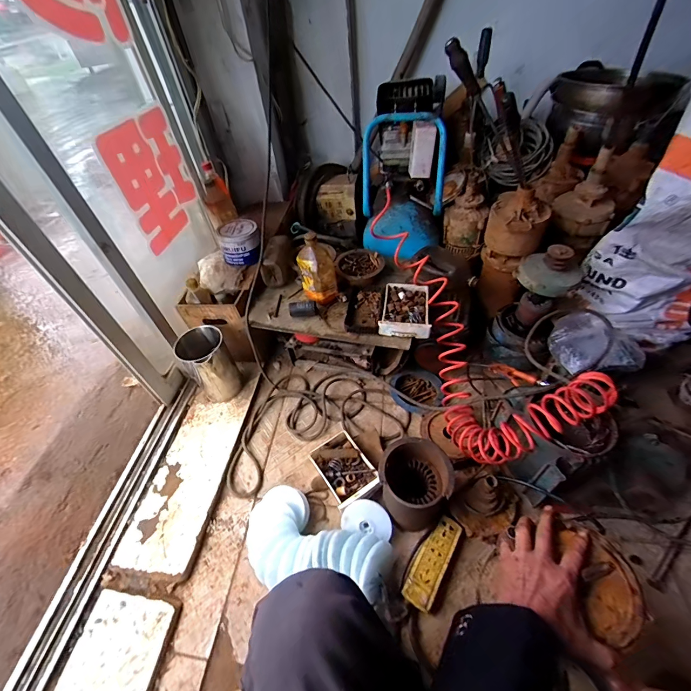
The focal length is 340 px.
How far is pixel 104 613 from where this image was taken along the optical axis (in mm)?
764

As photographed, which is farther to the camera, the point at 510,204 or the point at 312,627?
the point at 510,204

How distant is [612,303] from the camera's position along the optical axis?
41.63 inches

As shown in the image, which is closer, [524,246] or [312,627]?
[312,627]

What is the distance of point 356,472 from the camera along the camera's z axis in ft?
2.90

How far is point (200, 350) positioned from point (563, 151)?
160.2 cm

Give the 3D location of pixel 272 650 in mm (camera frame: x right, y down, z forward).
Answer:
(-60, 251, 284)

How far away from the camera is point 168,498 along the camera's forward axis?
92.0cm

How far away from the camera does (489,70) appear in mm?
1529

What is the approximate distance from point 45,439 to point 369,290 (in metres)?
1.03

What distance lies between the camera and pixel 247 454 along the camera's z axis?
984 millimetres

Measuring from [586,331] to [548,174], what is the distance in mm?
823

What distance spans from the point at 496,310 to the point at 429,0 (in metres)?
1.13

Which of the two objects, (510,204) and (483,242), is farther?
(483,242)

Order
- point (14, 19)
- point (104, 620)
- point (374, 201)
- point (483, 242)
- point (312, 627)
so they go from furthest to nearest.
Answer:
1. point (374, 201)
2. point (483, 242)
3. point (104, 620)
4. point (14, 19)
5. point (312, 627)

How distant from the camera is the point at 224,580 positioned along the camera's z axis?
2.591 feet

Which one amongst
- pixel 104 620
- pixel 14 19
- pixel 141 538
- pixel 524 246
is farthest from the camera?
pixel 524 246

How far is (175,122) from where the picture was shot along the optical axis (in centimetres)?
109.8

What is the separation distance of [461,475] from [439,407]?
17.8cm

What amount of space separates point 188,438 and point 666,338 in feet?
4.47

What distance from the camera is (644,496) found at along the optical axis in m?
0.72

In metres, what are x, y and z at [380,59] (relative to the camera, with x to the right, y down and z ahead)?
(0.144, -1.167, 1.406)

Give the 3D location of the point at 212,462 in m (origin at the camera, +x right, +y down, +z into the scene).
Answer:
(-0.372, 0.330, 0.969)
